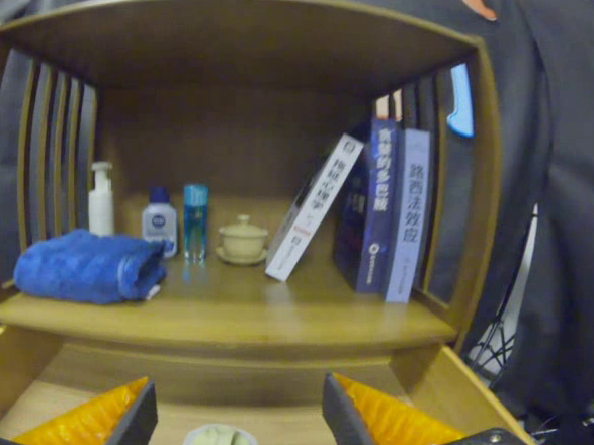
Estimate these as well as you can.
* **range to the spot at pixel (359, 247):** 0.454 meters.
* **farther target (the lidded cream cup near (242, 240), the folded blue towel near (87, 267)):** The lidded cream cup.
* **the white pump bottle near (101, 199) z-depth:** 0.474 meters.
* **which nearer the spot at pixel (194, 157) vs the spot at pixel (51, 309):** The spot at pixel (51, 309).
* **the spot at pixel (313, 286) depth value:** 0.451 meters.
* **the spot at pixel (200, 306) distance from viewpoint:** 0.347 meters.
